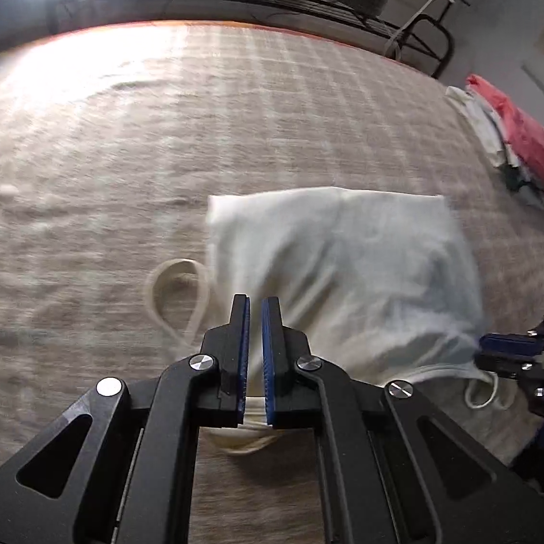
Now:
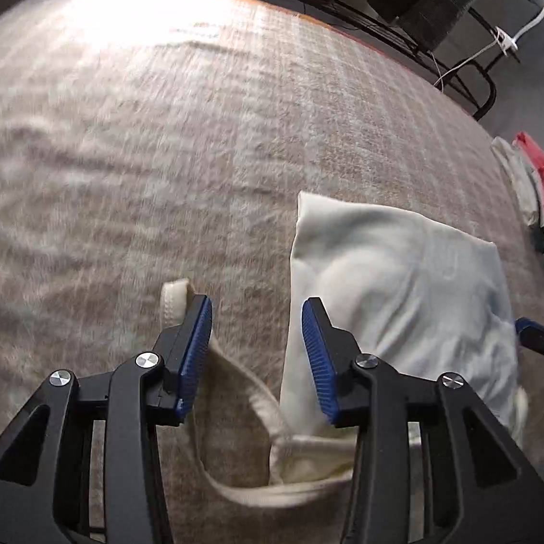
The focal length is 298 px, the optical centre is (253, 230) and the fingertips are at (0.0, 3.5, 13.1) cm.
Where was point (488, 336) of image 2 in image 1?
[436, 289]
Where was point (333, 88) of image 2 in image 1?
[249, 89]
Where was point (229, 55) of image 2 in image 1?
[150, 87]
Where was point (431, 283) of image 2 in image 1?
[350, 249]
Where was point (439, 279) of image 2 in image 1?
[360, 243]
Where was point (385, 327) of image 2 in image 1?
[295, 297]
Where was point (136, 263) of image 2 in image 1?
[90, 279]
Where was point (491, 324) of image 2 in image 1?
[438, 276]
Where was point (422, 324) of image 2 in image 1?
[340, 290]
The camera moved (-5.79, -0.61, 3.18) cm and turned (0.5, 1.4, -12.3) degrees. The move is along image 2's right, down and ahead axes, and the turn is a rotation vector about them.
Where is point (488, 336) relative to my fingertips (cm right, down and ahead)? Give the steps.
Match in image 1: (436, 289)
Lens distortion: too large to triangulate
Estimated depth ~ 17.6 cm
Right of the camera ~ 19.4 cm
Down from the camera ~ 8.7 cm
Offset = (right, down, depth) - fingertips = (19.4, 8.7, 17.6) - (0.0, 3.5, 13.1) = (19.4, 5.2, 4.5) cm
Between the fingers? no
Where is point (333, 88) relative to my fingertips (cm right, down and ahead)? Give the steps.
Match in image 1: (249, 89)
Lens distortion: too large to triangulate
Estimated depth ~ 26.8 cm
Right of the camera ~ 8.0 cm
Down from the camera ~ -14.3 cm
Offset = (right, down, depth) - fingertips = (8.0, -14.3, 26.8) - (0.0, 3.5, 13.1) = (8.0, -17.8, 13.7) cm
Between the fingers? no
